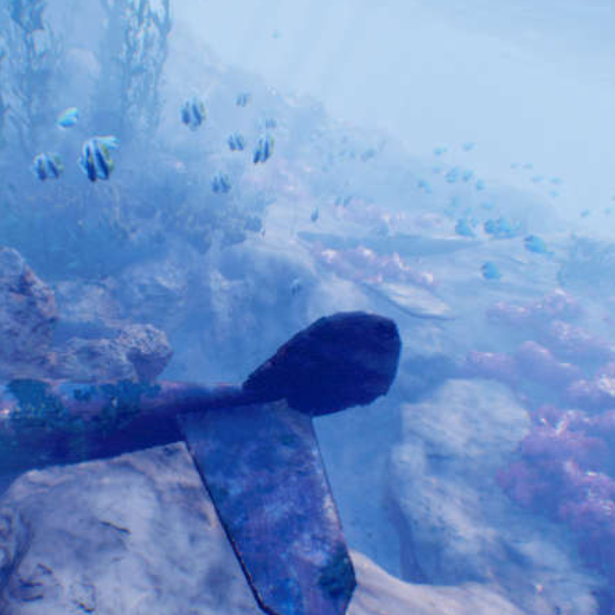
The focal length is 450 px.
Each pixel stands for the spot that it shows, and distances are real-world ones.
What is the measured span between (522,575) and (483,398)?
5.27 m

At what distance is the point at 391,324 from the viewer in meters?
5.38

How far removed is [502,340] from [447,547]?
340 inches

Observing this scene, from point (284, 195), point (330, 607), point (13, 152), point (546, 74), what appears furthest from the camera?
point (546, 74)

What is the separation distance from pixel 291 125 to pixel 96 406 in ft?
88.2

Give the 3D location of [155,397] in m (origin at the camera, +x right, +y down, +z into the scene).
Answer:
(-1.78, 1.05, 4.92)

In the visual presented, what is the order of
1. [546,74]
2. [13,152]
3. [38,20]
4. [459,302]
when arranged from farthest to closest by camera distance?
[546,74], [459,302], [13,152], [38,20]

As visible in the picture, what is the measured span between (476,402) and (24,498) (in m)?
11.4

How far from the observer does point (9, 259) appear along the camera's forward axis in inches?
233

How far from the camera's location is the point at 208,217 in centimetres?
1392

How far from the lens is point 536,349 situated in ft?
47.3

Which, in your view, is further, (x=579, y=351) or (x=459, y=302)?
(x=459, y=302)

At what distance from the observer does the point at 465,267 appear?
18992 mm

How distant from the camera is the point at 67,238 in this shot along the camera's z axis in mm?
10499

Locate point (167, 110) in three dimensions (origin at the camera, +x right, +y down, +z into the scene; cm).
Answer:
(-769, -1055, 2416)

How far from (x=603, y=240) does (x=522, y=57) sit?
43379 millimetres

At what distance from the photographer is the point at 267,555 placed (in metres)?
3.94

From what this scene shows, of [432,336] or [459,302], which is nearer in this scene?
[432,336]

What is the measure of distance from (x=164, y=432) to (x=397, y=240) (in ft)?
51.2

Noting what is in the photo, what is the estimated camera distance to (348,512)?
47.2 ft

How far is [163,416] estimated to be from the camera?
198 inches

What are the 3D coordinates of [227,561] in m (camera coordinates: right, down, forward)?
(-0.94, 2.97, 4.90)

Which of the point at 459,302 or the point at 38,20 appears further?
the point at 459,302
